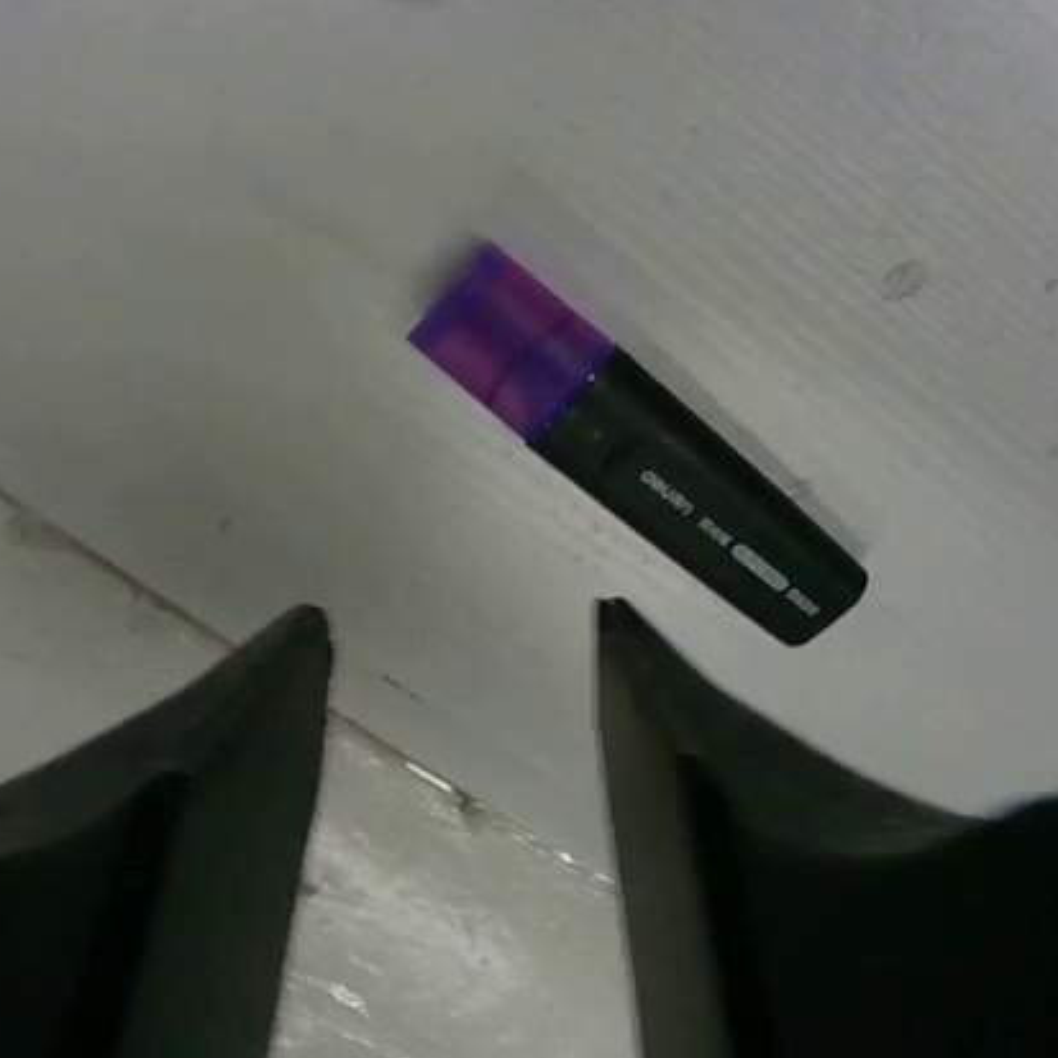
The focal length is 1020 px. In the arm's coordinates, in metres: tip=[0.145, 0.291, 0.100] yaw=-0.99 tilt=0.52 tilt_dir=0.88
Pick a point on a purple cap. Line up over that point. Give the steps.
Purple cap: pixel (500, 331)
Where the gripper would land: (527, 460)
Gap right in the image ≈ -0.002 m
Gap up in the image ≈ 0.031 m
Image right, in the arm's axes = (cos(yaw), sin(yaw)) = (cos(-0.99), sin(-0.99)) = (0.549, -0.836)
Image up, in the arm's axes = (-sin(yaw), cos(yaw)) = (0.836, 0.549)
Move = gap right × image right + gap up × image up = -0.002 × (0.549, -0.836) + 0.031 × (0.836, 0.549) = (0.025, 0.019) m
New position = tip + move = (0.145, 0.291) + (0.025, 0.019) = (0.170, 0.310) m
Distance to move = √(0.025² + 0.019²) = 0.031 m
Lined up before moving (within 0.02 m)? 0.031 ≥ 0.02, so no
